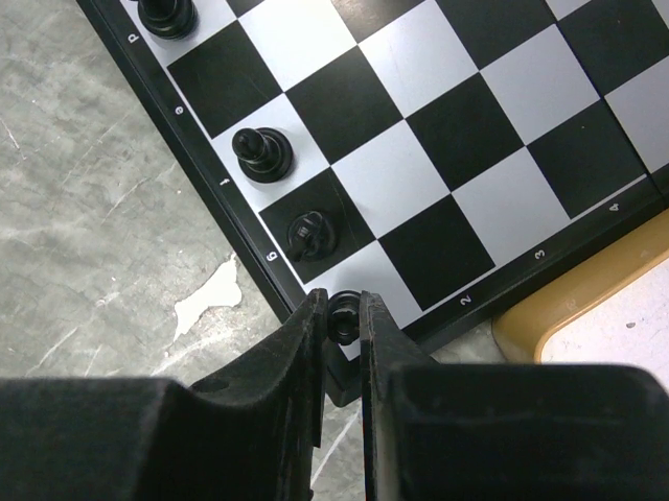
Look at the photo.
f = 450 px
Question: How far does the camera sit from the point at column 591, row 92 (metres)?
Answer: It's about 0.155 m away.

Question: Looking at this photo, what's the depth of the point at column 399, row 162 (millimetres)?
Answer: It's 163 mm away.

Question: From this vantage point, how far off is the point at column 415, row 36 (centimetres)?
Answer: I'd say 16.0 cm.

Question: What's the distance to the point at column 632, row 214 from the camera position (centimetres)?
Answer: The depth is 15.6 cm.

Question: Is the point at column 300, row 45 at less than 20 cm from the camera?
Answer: Yes

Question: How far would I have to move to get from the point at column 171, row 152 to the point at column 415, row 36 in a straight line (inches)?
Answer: Roughly 4.2 in.

